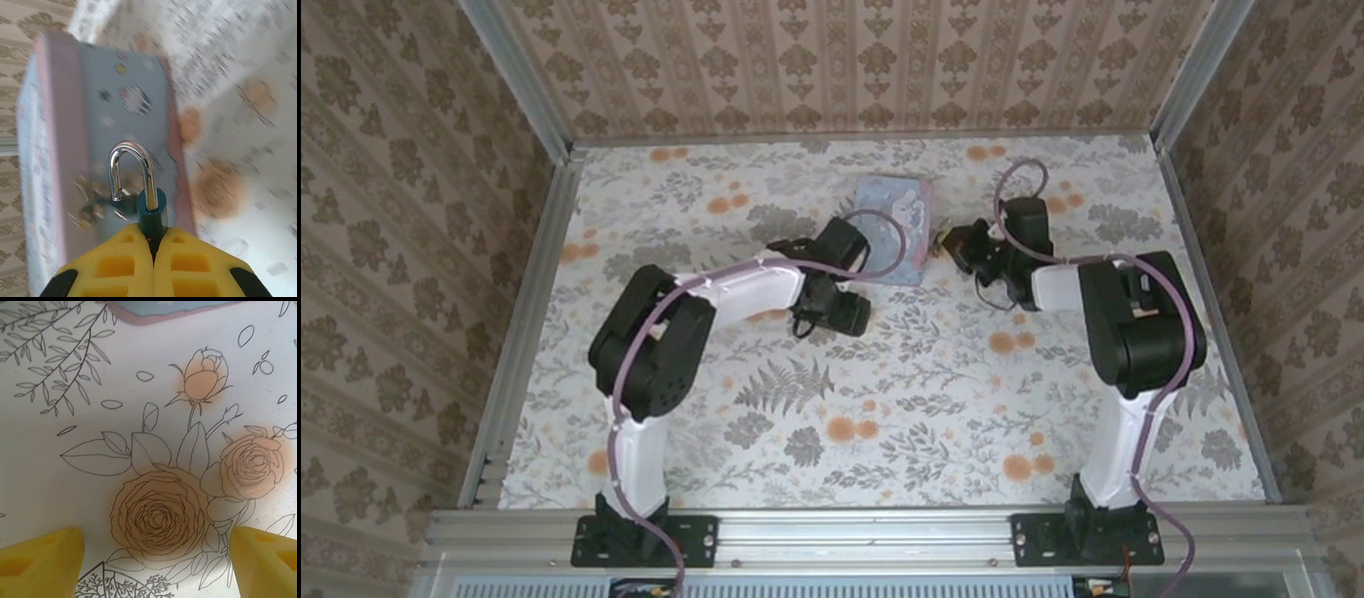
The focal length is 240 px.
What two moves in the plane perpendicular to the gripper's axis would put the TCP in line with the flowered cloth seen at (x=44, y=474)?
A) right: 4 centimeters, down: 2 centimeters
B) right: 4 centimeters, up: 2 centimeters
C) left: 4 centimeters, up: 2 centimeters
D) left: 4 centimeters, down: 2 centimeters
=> C) left: 4 centimeters, up: 2 centimeters
